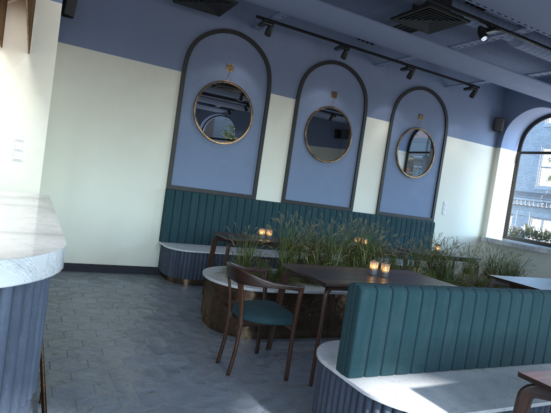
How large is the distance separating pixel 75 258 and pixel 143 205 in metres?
1.05

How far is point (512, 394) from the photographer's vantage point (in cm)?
263

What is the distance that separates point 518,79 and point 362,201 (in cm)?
287

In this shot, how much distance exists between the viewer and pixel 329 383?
272 centimetres

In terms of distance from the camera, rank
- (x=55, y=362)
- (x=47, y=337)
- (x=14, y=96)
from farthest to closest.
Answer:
(x=14, y=96) > (x=47, y=337) > (x=55, y=362)

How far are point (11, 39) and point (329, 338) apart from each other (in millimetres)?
3860

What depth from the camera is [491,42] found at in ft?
22.8

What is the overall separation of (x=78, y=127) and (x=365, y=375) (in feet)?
15.2

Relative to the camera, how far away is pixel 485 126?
8.82 m

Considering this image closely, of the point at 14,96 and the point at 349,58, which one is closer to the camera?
the point at 14,96

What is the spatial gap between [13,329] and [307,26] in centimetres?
627

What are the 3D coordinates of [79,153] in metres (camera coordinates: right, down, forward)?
(-2.36, -0.64, 5.75)

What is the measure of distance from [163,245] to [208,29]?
2.89 meters

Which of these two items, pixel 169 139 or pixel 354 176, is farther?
pixel 354 176

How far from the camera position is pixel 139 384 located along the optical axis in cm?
309

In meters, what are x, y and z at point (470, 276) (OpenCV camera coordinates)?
(2.46, 0.89, 6.02)

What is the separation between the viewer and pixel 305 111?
7.08 meters

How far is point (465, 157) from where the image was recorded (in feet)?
28.4

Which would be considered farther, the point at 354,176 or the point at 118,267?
the point at 354,176

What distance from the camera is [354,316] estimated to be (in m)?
2.52

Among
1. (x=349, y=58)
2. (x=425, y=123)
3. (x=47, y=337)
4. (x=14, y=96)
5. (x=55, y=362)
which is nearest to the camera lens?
(x=55, y=362)

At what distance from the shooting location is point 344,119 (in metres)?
7.39

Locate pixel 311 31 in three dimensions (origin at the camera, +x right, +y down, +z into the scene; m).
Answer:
(0.52, -2.55, 6.98)
